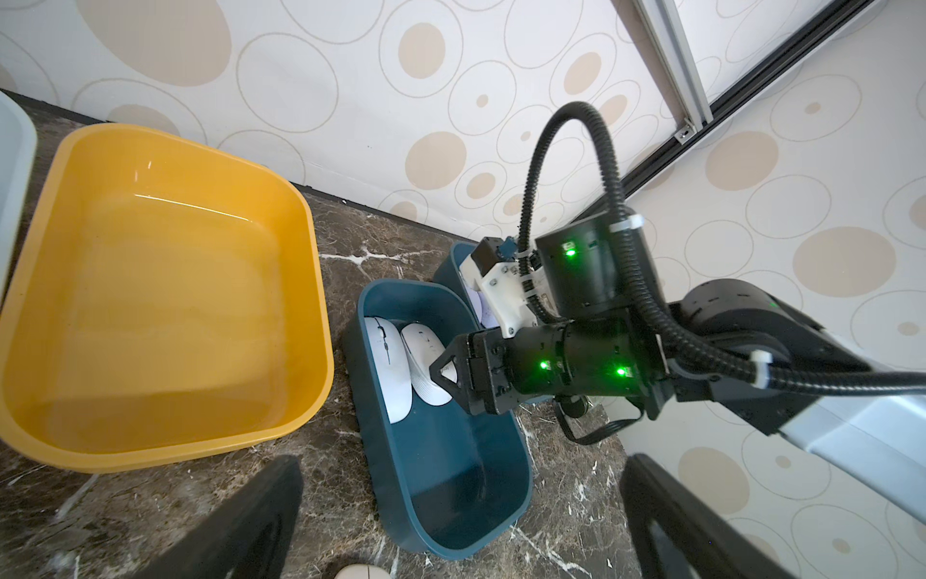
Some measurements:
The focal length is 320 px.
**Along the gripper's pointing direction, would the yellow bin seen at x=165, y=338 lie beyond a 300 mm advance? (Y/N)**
N

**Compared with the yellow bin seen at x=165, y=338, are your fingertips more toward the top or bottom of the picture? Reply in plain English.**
The fingertips are closer to the bottom edge than the yellow bin seen at x=165, y=338.

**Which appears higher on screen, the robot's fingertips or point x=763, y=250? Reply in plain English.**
Point x=763, y=250 is higher in the photo.

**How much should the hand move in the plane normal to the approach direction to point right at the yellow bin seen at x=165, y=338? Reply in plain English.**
To center the yellow bin seen at x=165, y=338 on the tool axis, the gripper moves 224 mm left and 55 mm down.

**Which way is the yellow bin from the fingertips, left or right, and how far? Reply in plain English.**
Laterally, the yellow bin lies away from the gripper tips by 224 mm left.

